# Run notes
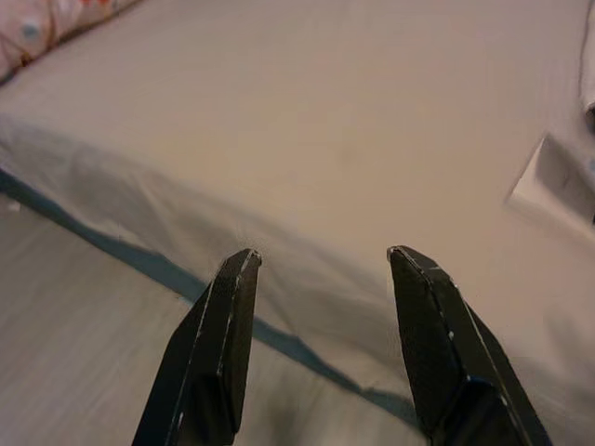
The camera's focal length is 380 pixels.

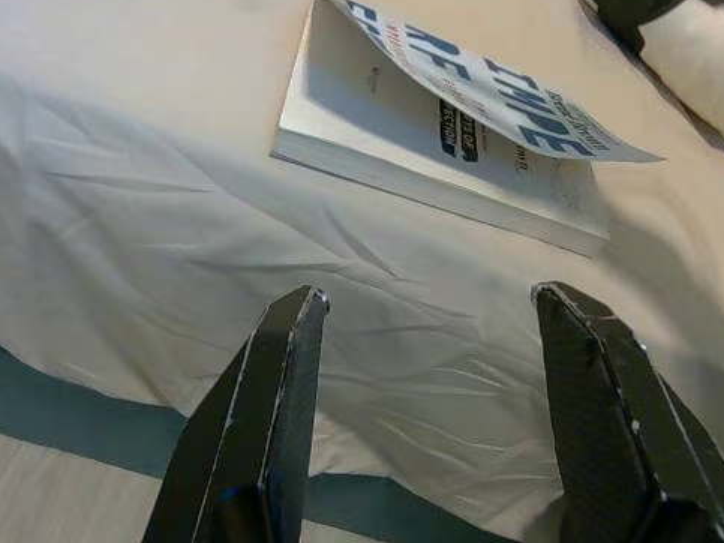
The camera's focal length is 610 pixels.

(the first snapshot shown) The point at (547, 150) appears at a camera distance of 46.0 centimetres.
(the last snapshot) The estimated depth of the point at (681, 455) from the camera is 7.1 centimetres.
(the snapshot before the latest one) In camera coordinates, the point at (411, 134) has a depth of 47.9 centimetres.
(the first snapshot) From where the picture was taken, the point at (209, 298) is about 8.3 centimetres away.
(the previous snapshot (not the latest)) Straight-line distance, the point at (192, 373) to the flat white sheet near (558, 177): 48.4 centimetres.
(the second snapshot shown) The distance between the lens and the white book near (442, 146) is 32.0 centimetres.
